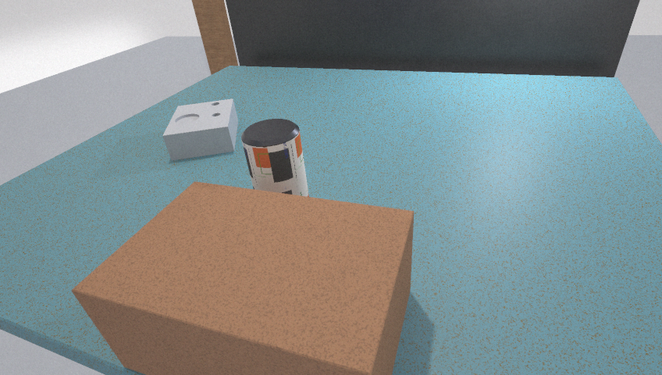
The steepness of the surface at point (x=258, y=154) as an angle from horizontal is 90 degrees.
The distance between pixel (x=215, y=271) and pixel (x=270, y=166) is 6.4 inches.
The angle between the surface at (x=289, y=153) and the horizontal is 90 degrees.
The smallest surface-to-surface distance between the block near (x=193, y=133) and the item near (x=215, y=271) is 10.1 inches.
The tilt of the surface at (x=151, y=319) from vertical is 0 degrees.
